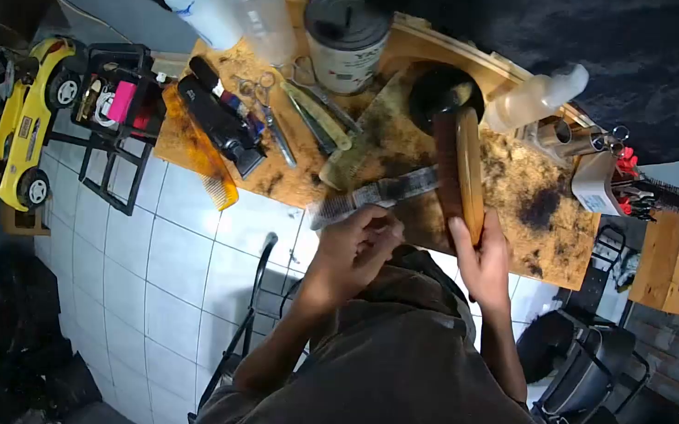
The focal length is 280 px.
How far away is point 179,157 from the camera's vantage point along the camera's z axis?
374mm

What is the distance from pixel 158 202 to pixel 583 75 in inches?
64.55

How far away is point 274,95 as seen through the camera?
36.8 cm

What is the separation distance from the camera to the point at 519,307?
127.0 centimetres

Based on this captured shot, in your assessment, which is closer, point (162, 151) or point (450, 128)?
point (450, 128)

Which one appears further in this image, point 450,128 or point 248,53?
point 248,53

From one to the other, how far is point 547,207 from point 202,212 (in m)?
1.379

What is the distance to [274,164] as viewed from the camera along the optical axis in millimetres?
372

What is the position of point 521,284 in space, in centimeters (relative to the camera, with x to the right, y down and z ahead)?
(94.8, 39.7, 123.5)

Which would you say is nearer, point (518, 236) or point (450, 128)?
point (450, 128)

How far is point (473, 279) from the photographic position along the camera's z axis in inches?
11.44

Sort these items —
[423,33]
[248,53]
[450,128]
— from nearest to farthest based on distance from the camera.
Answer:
[450,128] < [423,33] < [248,53]

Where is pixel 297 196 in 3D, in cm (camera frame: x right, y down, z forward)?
(-5.6, -2.0, 37.2)

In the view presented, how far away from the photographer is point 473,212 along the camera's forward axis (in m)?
0.283

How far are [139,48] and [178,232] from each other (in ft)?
3.098

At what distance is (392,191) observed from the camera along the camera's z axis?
372mm

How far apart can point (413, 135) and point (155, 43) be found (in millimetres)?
817

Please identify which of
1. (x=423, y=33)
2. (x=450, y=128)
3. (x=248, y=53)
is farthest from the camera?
(x=248, y=53)

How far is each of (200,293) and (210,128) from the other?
1.244 metres

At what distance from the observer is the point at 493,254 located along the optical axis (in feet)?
0.922

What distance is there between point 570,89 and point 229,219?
1386mm

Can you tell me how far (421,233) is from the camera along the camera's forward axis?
37.4 cm

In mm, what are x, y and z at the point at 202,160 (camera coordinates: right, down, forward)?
(-196, -71, 365)
